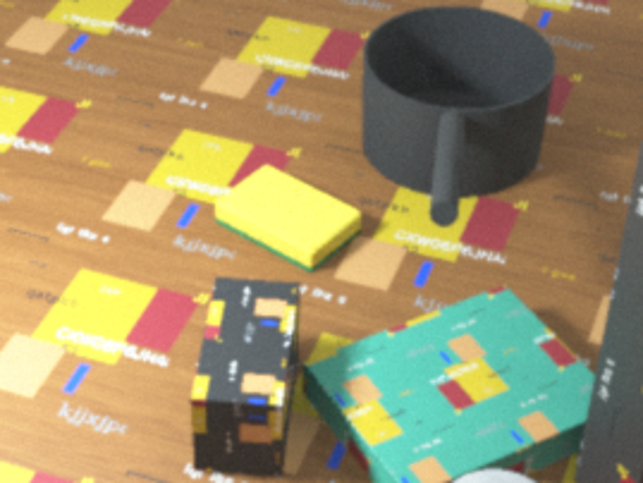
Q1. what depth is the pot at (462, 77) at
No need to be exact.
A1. about 1.4 metres

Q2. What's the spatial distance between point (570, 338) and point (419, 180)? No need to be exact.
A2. about 0.2 metres

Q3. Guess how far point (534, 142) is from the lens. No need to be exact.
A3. about 1.3 metres

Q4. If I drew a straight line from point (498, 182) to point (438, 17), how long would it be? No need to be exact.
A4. about 0.2 metres

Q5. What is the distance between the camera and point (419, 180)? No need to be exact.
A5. about 1.3 metres

